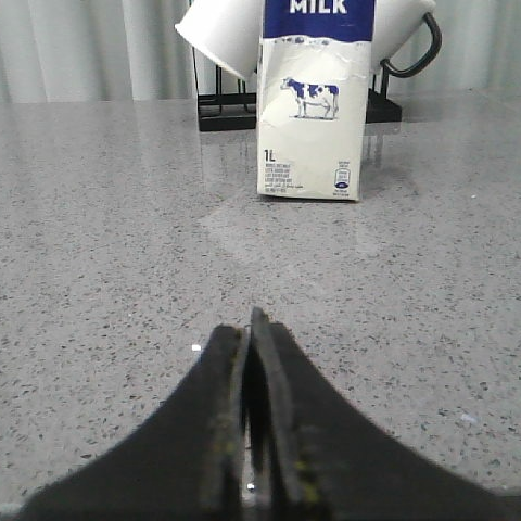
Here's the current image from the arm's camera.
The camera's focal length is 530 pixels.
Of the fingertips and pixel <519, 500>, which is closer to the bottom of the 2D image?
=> pixel <519, 500>
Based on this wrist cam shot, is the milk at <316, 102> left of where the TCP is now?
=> no
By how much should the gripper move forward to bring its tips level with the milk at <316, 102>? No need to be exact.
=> about 27 cm
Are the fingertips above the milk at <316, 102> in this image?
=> no
